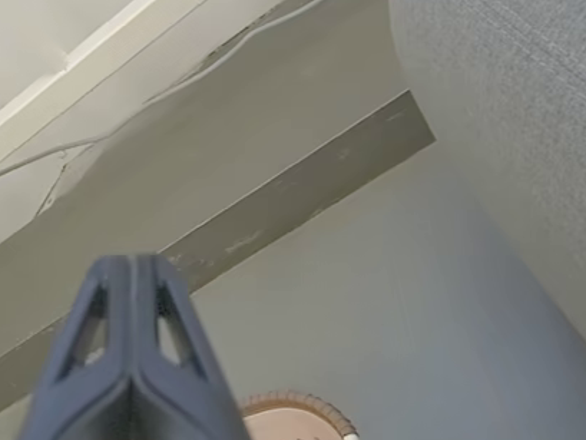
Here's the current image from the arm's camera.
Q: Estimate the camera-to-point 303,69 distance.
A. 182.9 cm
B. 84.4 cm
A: B. 84.4 cm
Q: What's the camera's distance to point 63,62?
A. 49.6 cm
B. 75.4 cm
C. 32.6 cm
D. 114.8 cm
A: B. 75.4 cm
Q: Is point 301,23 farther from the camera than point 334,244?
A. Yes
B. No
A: A. Yes
